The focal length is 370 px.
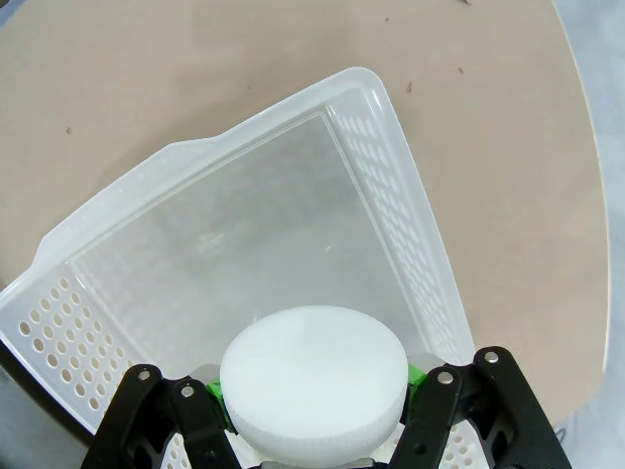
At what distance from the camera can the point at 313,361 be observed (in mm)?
103

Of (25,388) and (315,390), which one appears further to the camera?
(25,388)

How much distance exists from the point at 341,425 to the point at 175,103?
6.69 inches

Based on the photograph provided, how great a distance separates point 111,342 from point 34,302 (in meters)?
0.063

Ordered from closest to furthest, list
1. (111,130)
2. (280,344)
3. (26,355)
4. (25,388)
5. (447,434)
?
(447,434) → (280,344) → (26,355) → (111,130) → (25,388)

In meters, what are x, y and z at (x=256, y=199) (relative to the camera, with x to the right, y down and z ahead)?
(-0.031, -0.020, 0.202)

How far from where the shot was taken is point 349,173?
20.1 cm

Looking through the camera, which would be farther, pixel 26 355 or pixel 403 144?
pixel 26 355

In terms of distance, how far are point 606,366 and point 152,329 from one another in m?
0.490

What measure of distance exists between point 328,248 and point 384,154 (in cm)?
9.4

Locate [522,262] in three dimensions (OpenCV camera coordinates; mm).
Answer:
(156, 20, 241)

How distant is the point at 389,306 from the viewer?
9.38 inches

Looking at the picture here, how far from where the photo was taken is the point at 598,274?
25.9 centimetres

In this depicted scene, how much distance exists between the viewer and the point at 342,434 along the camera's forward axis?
0.084 meters

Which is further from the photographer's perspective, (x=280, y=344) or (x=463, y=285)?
(x=463, y=285)

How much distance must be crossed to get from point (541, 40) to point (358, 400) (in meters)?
0.235

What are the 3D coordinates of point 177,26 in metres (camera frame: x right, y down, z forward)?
(-0.070, -0.109, 0.161)

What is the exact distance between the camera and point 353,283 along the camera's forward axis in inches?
9.01

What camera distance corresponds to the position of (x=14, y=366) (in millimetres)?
201

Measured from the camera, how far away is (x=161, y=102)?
176 mm

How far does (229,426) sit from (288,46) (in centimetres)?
17.3

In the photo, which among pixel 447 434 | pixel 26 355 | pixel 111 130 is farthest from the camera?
pixel 111 130

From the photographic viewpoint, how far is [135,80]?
16.8 centimetres
